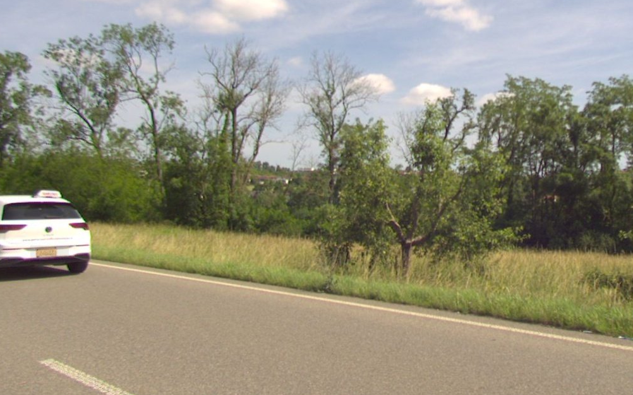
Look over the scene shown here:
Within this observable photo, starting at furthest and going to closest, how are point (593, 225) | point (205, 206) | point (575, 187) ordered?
point (205, 206) → point (593, 225) → point (575, 187)

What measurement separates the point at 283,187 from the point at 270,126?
19.0 ft

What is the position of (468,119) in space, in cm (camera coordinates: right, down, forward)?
(1579, -788, 6378)

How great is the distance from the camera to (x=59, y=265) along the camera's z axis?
34.6ft

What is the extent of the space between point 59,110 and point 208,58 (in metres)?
23.1

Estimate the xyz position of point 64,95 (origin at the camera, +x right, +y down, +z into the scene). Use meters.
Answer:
(-26.45, -10.70, 72.80)

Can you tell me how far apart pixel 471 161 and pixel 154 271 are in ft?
25.6

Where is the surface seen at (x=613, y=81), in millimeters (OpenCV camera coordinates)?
(26142, -9984, 51999)

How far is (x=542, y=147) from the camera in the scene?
5065 cm

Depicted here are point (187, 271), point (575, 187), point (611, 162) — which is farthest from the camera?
point (575, 187)

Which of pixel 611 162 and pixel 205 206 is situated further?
pixel 205 206

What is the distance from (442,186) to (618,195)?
41.2m

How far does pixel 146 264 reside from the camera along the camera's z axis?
46.5ft

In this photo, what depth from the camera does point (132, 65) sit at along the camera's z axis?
208 feet

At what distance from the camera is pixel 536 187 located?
176 ft

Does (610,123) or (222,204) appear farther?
(222,204)

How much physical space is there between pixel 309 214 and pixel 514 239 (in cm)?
4168

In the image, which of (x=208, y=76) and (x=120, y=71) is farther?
(x=120, y=71)

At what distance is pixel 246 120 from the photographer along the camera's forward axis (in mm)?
59291

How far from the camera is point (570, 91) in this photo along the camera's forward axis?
57.5 meters

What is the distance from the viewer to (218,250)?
19.1 m

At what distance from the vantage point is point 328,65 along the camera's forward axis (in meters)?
56.9

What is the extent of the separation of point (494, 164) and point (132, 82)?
173 ft
